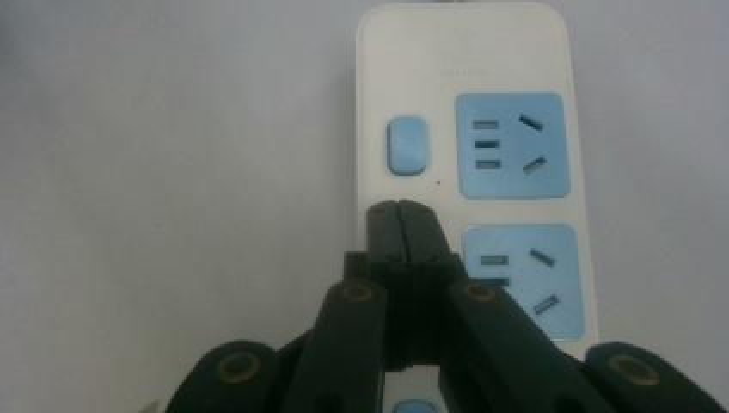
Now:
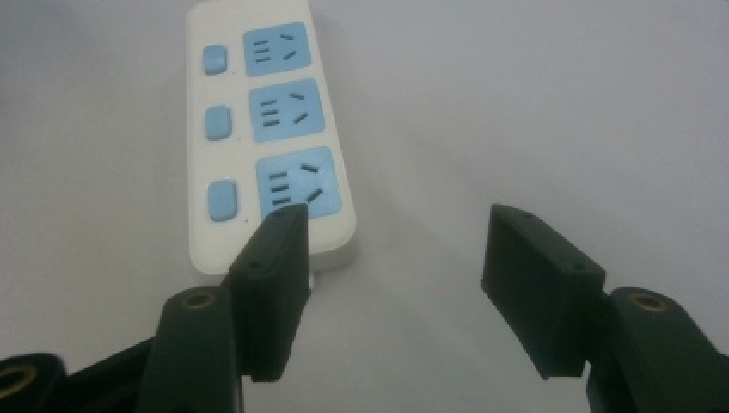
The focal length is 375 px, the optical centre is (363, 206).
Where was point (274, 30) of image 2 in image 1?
[510, 101]
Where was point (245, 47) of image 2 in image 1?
[458, 129]
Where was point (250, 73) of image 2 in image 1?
[466, 189]
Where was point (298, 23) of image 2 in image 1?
[551, 94]
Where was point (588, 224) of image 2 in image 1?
out of view
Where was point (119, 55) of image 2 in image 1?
[226, 46]
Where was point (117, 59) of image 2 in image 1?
[223, 52]
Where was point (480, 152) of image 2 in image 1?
out of view
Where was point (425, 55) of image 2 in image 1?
[703, 154]
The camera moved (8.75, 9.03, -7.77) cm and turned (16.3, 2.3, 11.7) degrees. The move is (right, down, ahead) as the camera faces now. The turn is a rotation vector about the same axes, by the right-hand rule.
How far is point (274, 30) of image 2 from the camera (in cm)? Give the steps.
Match in image 1: (510, 101)
Lens distortion: small
With the camera's turn undone = (510, 101) rotated by (-16.3, -2.3, -11.7) degrees = (474, 186)
Disparity in x = 474 - 274 = 200 px
Pixels from centre = 474 - 363 = 111 px
Depth = (focal length * move right - pixels from centre * move ahead) / disparity = (375 * 8.75 - 111 * (-7.77)) / 200 = (3281.25 - (-862.47)) / 200 = 4143.72 / 200 = 20.7 cm
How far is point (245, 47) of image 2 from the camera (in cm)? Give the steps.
Match in image 1: (458, 129)
Lens distortion: small
With the camera's turn undone = (458, 129) rotated by (-16.3, -2.3, -11.7) degrees = (434, 221)
Disparity in x = 434 - 245 = 189 px
Pixels from centre = 434 - 363 = 71 px
Depth = (focal length * move right - pixels from centre * move ahead) / disparity = (375 * 8.75 - 71 * (-7.77)) / 189 = (3281.25 - (-551.67)) / 189 = 3832.92 / 189 = 20.3 cm
